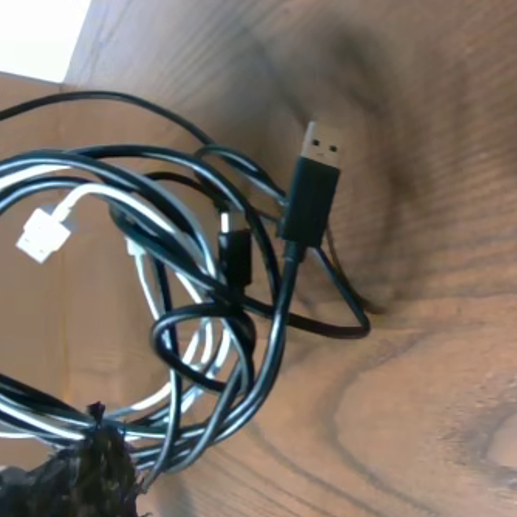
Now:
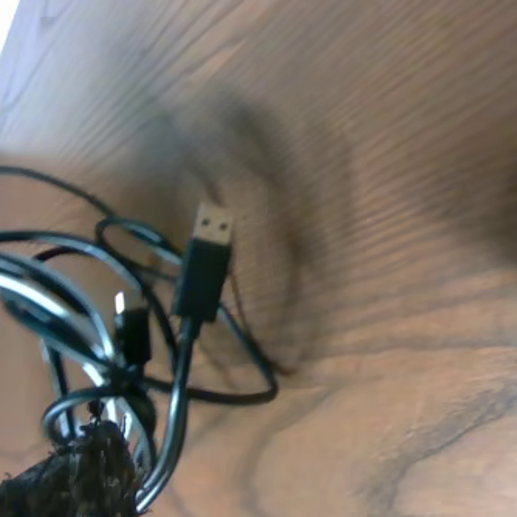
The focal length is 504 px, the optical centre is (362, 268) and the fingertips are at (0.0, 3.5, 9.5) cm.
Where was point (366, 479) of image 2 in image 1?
[458, 425]
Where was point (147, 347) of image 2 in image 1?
[249, 270]
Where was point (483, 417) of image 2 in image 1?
out of view
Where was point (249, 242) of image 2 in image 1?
[345, 177]
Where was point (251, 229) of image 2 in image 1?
[348, 164]
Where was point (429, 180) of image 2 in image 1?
out of view
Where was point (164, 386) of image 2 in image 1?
[266, 309]
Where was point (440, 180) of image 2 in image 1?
out of view
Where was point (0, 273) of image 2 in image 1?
[113, 187]
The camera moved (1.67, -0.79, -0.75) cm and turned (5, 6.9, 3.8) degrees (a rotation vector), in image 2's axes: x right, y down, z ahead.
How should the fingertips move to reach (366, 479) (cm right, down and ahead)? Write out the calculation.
Match in image 1: (458, 425)
Lens distortion: small
With the camera's turn undone = (458, 425) rotated by (-5, -6.9, -3.8) degrees = (410, 467)
Parallax in x = 410 − 366 = 44 px
Pixels from centre = 410 − 362 = 48 px
Depth = (focal length × move right − pixels from centre × move ahead) ÷ parallax = (504 × 1.67 − 48 × (-0.75)) ÷ 44 = (841.68 − (-36)) ÷ 44 = 877.68 ÷ 44 = 19.9 cm
Right of the camera = (x − centre x) × depth ÷ focal length = (366 − 362) × 19.9 ÷ 504 = 0.2 cm
Down from the camera = (y − centre y) × depth ÷ focal length = (479 − 268) × 19.9 ÷ 504 = 8.3 cm
Offset = (right, down, depth) − fingertips = (0.2, 8.3, 19.9) − (0.0, 3.5, 9.5) = (0.2, 4.8, 10.4) cm
Between the fingers? no
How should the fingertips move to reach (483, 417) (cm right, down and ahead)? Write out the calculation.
Match in image 1: out of view, so can't triangulate
Depth ≈ 16.0 cm
Right of the camera = (x − centre x) × depth ÷ focal length = (483 − 362) × 16.0 ÷ 504 = 3.8 cm
Down from the camera = (y − centre y) × depth ÷ focal length = (417 − 268) × 16.0 ÷ 504 = 4.7 cm
Offset = (right, down, depth) − fingertips = (3.8, 4.7, 16.0) − (0.0, 3.5, 9.5) = (3.8, 1.2, 6.5) cm
Between the fingers? no
